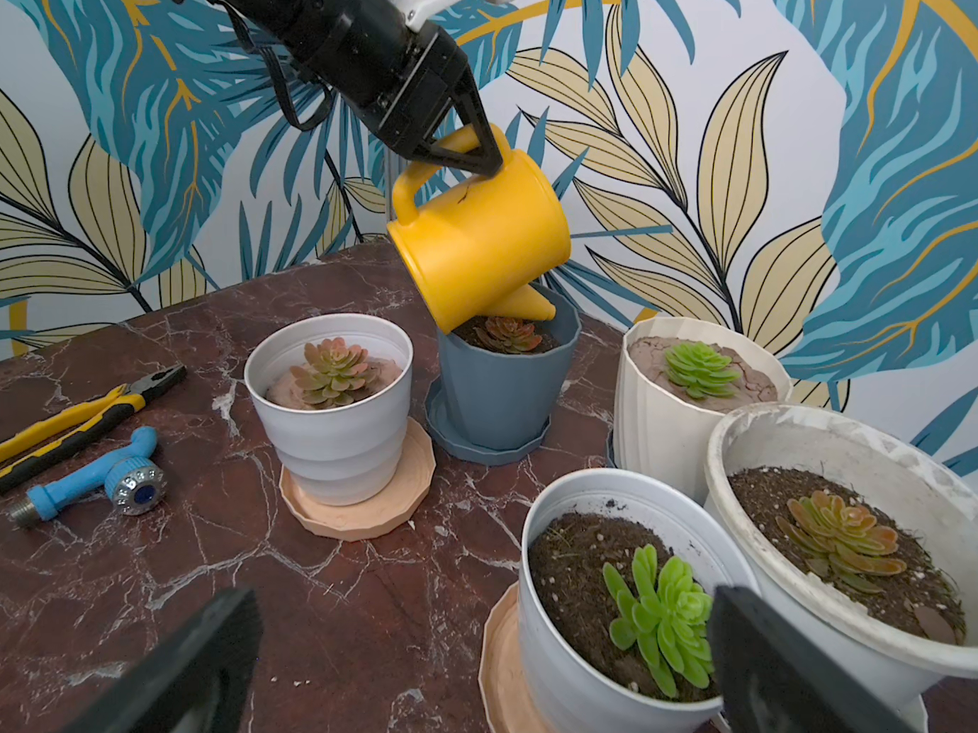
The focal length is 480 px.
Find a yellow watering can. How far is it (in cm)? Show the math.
Location: (487, 237)
Opposite edges: (409, 271), (560, 206)
Span in pixels = √((560 − 409)² + (271 − 206)²) = 164 px
Real span ≈ 11.2 cm
Depth = focal length × real span ÷ span in pixels = 480 × 11.2 ÷ 164 = 32.8 cm
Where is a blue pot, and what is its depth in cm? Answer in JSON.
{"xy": [501, 391], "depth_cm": 36.4}
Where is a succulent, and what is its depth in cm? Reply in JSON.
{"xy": [841, 538], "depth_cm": 26.3}
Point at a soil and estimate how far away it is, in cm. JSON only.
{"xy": [581, 542], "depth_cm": 25.7}
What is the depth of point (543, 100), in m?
0.616
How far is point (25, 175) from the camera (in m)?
0.509
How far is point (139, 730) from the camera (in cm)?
6.3
